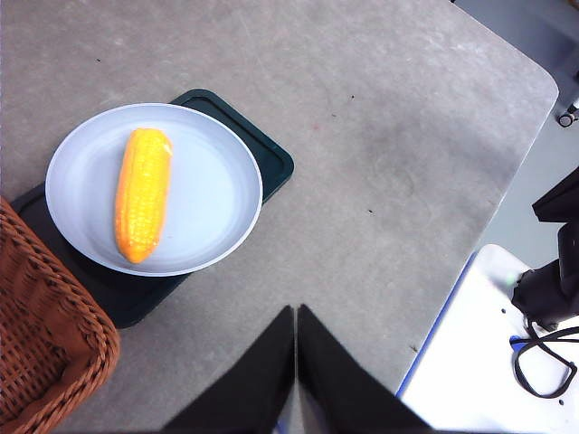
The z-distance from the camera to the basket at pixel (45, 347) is 33.0 cm.
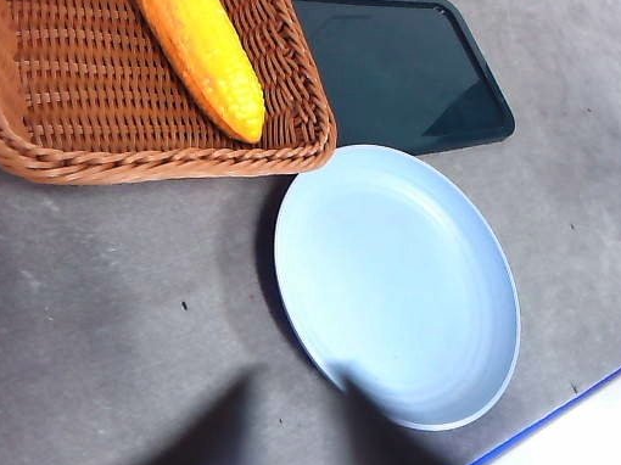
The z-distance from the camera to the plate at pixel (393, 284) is 40.0 cm.
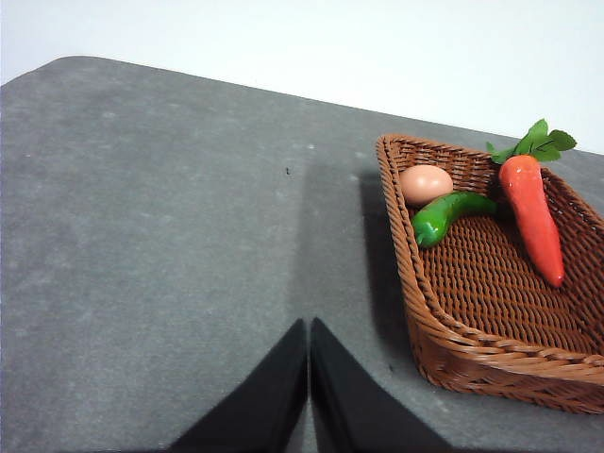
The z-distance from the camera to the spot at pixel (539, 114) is 73.6 cm.
